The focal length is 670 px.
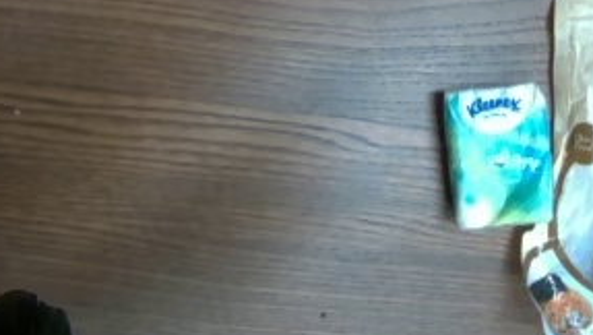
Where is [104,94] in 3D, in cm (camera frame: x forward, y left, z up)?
(37.5, 10.3, 4.1)

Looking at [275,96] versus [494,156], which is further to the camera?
[275,96]

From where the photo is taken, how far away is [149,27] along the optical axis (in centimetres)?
37.2

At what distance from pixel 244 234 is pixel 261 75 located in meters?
0.089

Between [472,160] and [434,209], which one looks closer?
[472,160]

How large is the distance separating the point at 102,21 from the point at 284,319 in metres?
0.192

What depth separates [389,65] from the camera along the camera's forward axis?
37.8 cm

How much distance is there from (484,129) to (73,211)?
0.739 ft

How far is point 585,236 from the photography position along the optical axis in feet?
1.207

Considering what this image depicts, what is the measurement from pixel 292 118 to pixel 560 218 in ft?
0.529

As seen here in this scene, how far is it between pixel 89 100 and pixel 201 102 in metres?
0.059

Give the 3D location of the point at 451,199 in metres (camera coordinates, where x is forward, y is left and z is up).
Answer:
(0.385, -0.090, -0.018)

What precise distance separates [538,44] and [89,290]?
0.287 meters

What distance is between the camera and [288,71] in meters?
0.376

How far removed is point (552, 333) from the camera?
0.373 metres

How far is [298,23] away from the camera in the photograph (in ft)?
1.229

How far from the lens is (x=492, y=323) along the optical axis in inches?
15.42

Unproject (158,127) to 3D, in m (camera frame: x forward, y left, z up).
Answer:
(0.377, 0.074, 0.023)

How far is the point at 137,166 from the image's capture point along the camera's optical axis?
14.90 inches

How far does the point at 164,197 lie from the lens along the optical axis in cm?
38.0

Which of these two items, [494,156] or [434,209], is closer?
[494,156]
